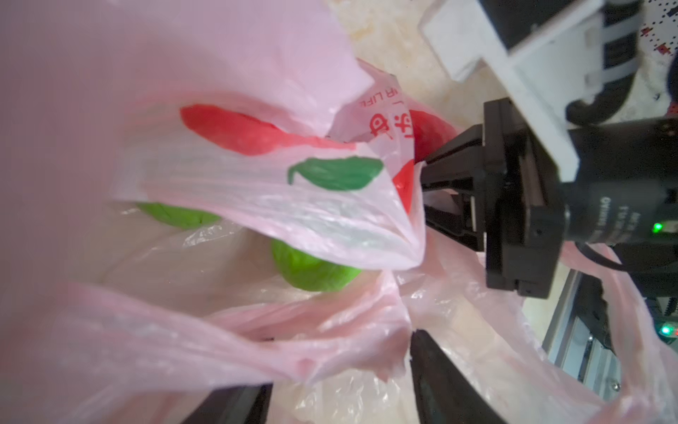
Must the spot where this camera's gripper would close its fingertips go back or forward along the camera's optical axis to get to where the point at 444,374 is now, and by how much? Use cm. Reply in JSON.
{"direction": "back", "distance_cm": 2.6}

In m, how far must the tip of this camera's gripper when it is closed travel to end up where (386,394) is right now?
0.117

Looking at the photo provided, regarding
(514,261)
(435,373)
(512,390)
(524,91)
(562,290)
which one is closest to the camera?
(435,373)

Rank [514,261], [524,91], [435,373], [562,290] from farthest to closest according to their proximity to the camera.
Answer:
[562,290] → [514,261] → [524,91] → [435,373]

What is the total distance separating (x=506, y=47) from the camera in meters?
0.087

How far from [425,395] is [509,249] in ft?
0.256

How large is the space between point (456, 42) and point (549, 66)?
1.45 inches

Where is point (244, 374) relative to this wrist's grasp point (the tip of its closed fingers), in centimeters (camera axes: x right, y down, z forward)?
(-2.9, -0.4, -2.4)

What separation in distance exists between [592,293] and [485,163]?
0.300 metres

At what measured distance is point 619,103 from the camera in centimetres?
10.2

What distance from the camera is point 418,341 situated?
85 mm

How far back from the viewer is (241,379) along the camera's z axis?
0.229 ft

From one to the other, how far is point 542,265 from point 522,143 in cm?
5.9

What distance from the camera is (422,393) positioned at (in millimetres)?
82

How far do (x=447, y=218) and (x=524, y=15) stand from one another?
0.111 m

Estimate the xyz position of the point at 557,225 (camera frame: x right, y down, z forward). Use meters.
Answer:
(0.089, 0.006, 0.097)

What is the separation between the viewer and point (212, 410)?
0.195 feet

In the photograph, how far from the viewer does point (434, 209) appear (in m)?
0.172

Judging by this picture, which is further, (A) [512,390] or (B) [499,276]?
(A) [512,390]

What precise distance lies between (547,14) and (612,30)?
0.029 m

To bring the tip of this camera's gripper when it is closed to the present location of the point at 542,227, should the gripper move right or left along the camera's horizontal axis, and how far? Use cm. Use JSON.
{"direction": "right", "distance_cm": 8.5}

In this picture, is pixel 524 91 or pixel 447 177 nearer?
pixel 524 91

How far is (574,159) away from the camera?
102mm

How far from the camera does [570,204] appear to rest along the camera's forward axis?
11.3 centimetres

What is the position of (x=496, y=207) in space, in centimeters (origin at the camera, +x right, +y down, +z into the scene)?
(8.6, -0.1, 13.1)

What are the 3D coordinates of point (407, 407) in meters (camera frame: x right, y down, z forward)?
(0.050, 0.141, 0.180)

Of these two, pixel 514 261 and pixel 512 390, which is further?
pixel 512 390
